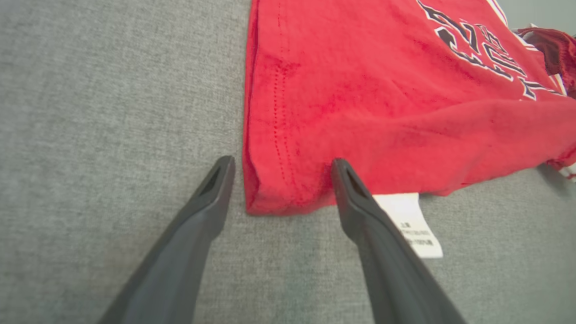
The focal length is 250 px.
The estimated distance from the surface at (124, 264) to the surface at (81, 127) is 4.8 cm.
The estimated distance from the surface at (520, 193) to the surface at (67, 303) is 26.8 cm.
The estimated distance from the surface at (216, 309) to the surface at (298, 68) is 11.0 cm.
